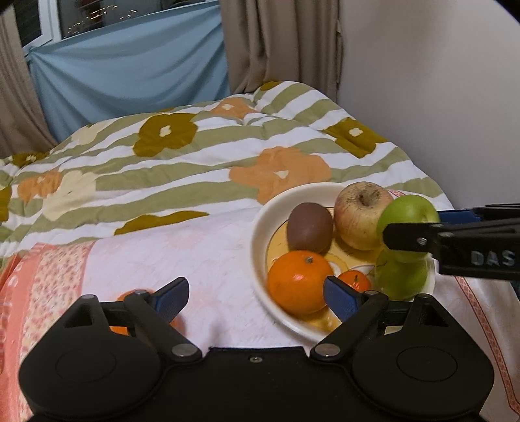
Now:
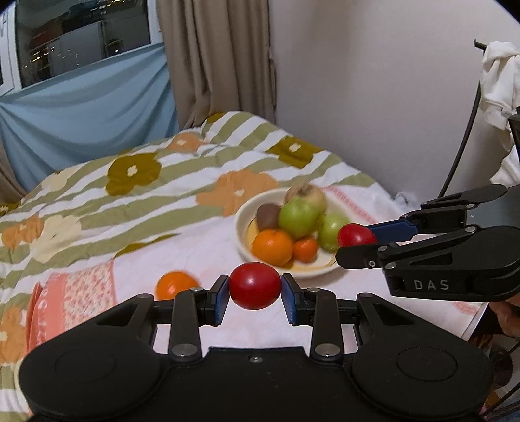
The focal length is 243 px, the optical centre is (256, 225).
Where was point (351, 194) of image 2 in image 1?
hidden
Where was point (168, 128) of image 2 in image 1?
[219, 91]
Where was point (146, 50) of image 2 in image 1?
[200, 7]
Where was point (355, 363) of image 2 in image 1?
on the gripper
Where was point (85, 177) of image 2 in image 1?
[116, 133]
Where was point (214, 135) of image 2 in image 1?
[266, 104]
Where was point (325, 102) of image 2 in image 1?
[395, 88]
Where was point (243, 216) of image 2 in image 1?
[269, 216]
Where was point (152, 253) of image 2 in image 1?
[136, 244]
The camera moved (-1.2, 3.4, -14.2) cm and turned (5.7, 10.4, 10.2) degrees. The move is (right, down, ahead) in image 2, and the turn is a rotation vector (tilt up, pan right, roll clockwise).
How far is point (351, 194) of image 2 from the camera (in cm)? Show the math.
Match in image 1: hidden, so can't triangulate
Estimated depth ~ 48.9 cm
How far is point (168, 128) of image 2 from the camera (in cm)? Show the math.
Match in image 1: (219, 91)
Lens distortion: too large to triangulate
Estimated depth ~ 141.6 cm
